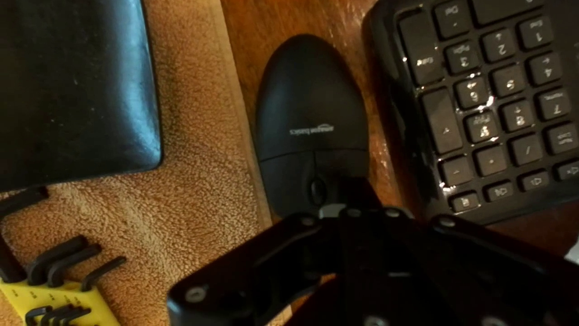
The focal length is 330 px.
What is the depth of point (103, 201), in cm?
20.1
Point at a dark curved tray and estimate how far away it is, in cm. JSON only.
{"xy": [77, 90], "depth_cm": 18.0}
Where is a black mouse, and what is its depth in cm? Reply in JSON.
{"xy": [312, 113], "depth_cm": 16.7}
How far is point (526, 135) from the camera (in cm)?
17.4
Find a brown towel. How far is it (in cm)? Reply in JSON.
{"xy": [194, 158], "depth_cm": 19.8}
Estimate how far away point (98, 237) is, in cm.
21.1
